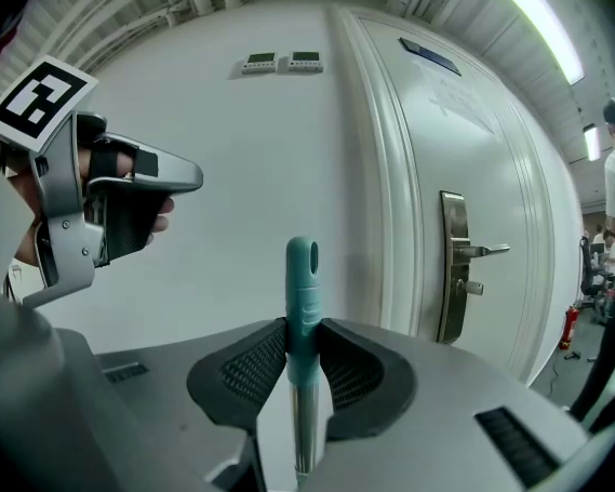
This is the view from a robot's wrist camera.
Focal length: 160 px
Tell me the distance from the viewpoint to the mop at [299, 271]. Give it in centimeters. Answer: 9.6 centimeters.
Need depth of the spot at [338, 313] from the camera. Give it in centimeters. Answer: 26.1 centimeters.
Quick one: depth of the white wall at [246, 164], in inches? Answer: 10.1 inches.
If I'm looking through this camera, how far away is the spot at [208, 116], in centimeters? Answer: 25.2 centimeters.
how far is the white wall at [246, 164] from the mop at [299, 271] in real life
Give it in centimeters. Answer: 24.6 centimeters.
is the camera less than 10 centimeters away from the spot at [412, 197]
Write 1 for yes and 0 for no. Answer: 0
